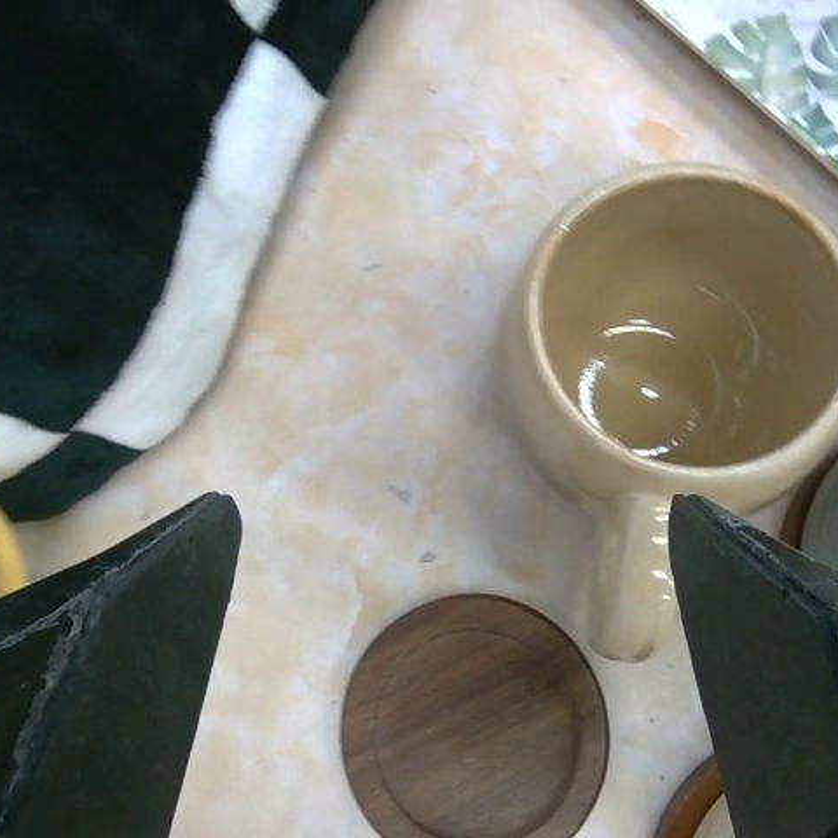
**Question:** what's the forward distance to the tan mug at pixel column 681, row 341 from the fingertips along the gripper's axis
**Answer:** Roughly 4.2 inches.

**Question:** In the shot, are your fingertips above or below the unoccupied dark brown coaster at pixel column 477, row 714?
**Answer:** Above.

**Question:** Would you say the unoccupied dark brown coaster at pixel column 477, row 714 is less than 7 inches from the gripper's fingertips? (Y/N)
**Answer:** Y.

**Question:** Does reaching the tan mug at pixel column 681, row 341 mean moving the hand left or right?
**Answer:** Right.

